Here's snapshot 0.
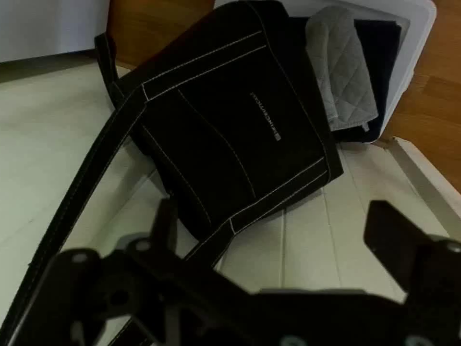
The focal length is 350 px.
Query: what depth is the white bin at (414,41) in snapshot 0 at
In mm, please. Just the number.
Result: 953
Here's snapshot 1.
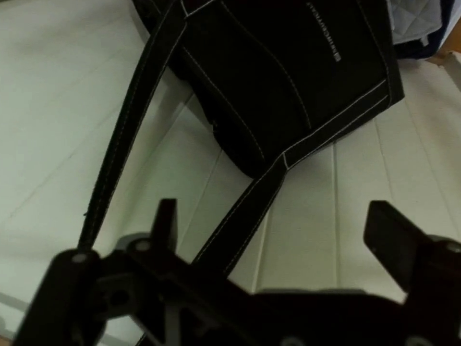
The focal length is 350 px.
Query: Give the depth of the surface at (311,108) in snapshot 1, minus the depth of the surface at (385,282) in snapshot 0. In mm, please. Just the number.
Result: -77
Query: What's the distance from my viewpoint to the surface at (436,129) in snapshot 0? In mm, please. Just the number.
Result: 1162
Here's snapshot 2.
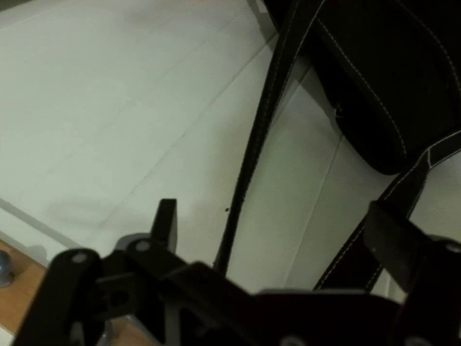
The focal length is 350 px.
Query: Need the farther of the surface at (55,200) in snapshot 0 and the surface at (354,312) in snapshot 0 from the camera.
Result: surface at (55,200) in snapshot 0
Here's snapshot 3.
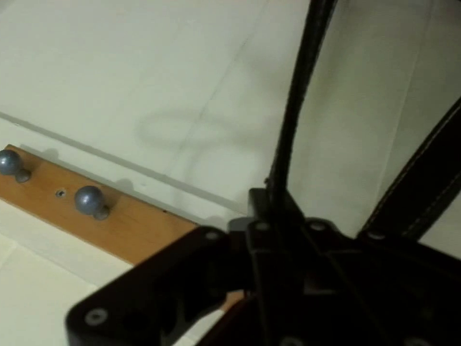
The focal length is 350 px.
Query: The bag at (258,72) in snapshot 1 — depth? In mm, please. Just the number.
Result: 430
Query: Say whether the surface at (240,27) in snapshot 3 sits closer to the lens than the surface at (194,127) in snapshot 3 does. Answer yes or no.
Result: no
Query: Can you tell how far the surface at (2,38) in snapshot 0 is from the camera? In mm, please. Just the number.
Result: 813
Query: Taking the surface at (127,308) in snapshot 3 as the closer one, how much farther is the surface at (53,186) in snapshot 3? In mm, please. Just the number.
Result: 177
